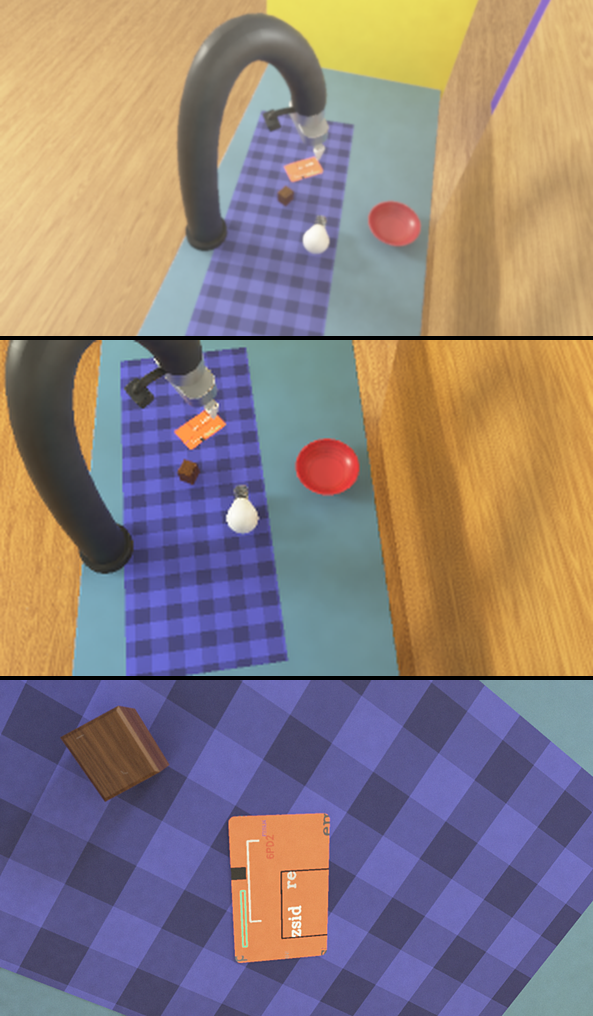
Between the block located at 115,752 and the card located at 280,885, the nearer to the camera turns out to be the block.
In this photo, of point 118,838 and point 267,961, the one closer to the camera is point 118,838.
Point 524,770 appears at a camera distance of 236 mm.
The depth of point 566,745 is 237 mm.
